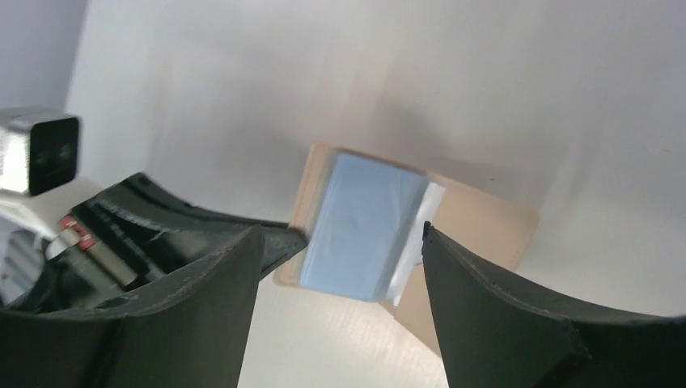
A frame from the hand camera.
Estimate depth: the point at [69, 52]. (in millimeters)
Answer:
approx. 476 millimeters
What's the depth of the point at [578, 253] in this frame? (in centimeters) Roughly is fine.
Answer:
approx. 21 centimeters
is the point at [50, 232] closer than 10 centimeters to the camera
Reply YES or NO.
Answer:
NO
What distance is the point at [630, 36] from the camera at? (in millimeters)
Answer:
approx. 204 millimeters
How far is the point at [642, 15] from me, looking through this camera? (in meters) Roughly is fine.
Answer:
approx. 0.20 meters
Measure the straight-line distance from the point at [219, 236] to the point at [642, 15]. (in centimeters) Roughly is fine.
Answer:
approx. 28 centimeters
